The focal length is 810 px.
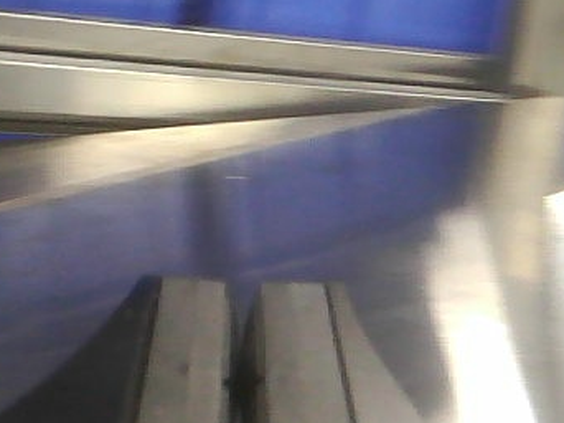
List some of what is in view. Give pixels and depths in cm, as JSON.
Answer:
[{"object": "steel table", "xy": [10, 278], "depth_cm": 42.8}]

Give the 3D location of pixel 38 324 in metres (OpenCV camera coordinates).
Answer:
(-0.117, 0.054, 0.390)

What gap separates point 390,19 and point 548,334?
1.404 feet

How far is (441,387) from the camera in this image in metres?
0.376

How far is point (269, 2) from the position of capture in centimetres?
72.7

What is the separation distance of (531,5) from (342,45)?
18.3 centimetres

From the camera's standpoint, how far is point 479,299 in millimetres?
447

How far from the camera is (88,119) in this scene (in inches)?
25.87

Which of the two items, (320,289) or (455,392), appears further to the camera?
(455,392)

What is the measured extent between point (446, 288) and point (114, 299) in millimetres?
177

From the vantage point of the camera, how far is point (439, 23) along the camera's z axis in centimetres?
79.6

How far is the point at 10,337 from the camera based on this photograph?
1.243 ft

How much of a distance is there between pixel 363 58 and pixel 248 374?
687 millimetres

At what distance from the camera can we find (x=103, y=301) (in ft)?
1.354

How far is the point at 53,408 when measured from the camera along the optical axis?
3.25 inches

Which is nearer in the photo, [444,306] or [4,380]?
[4,380]

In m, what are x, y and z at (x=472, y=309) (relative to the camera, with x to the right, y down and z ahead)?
(0.097, 0.050, 0.436)
